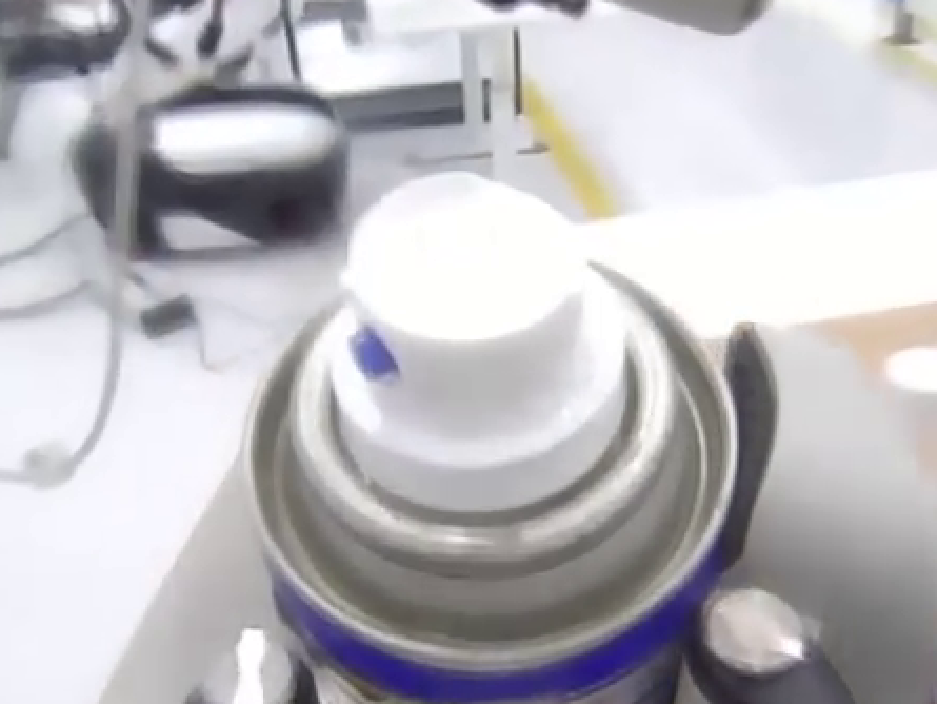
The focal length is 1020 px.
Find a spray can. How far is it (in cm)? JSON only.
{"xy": [497, 454], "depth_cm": 7.1}
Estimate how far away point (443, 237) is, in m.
0.074
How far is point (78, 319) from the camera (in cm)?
247.5
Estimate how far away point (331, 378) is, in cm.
8.5
